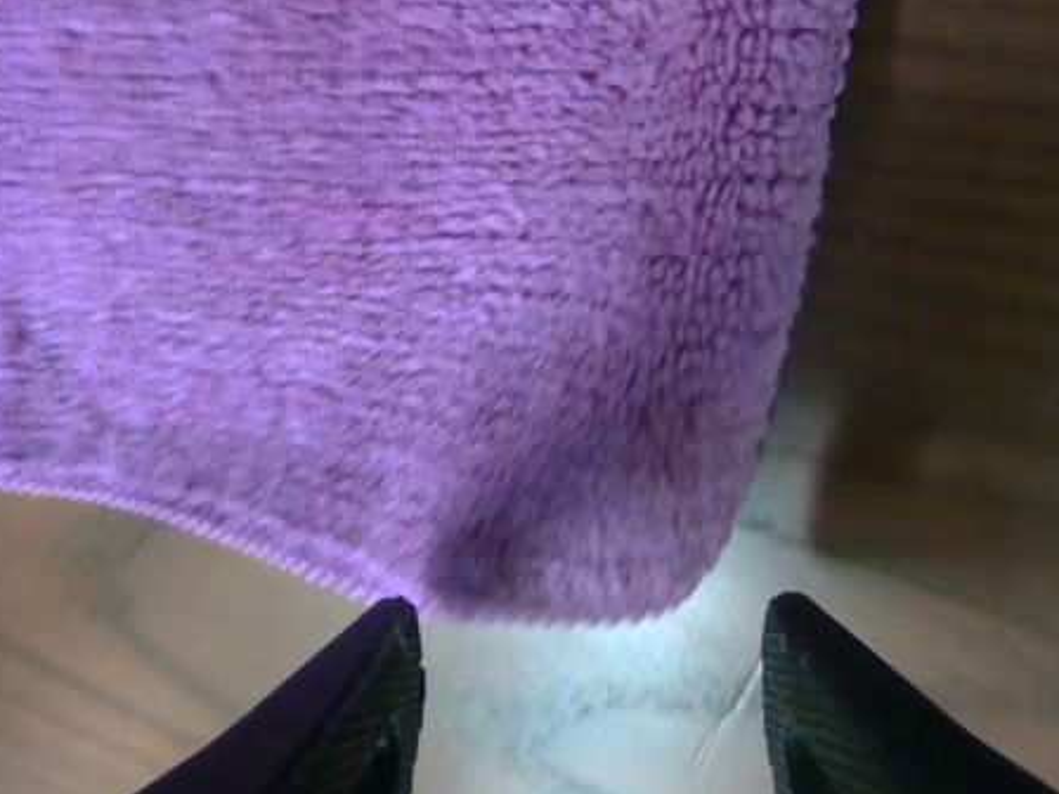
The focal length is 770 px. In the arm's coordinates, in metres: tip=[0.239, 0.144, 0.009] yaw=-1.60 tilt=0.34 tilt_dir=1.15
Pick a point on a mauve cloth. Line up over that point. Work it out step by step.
Mauve cloth: pixel (322, 225)
Where the gripper would land: (620, 578)
Offset right in the image ≈ -0.047 m
Offset up in the image ≈ 0.049 m
Image right, in the arm's axes = (cos(yaw), sin(yaw)) = (cos(-1.60), sin(-1.60)) = (-0.029, -1.000)
Image up, in the arm's axes = (-sin(yaw), cos(yaw)) = (1.000, -0.029)
Move = offset right × image right + offset up × image up = -0.047 × (-0.029, -1.000) + 0.049 × (1.000, -0.029) = (0.050, 0.046) m
Goal = tip + move = (0.239, 0.144) + (0.050, 0.046) = (0.289, 0.190) m
Length of the move = √(0.050² + 0.046²) = 0.068 m
Lined up before the move (within 0.02 m)? 0.068 ≥ 0.02, so no
